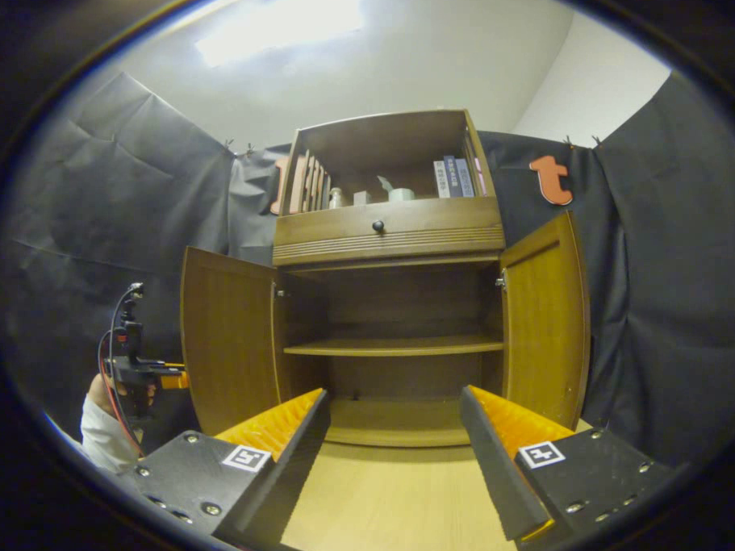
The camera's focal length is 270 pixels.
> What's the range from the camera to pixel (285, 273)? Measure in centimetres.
65.4 centimetres
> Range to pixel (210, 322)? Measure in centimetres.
39.0 centimetres
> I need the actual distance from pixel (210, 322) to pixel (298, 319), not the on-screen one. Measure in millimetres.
325 millimetres
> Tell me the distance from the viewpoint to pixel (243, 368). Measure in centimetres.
44.6 centimetres
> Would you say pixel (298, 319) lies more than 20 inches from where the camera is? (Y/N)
Y
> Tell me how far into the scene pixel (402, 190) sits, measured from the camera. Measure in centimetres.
71.8 centimetres
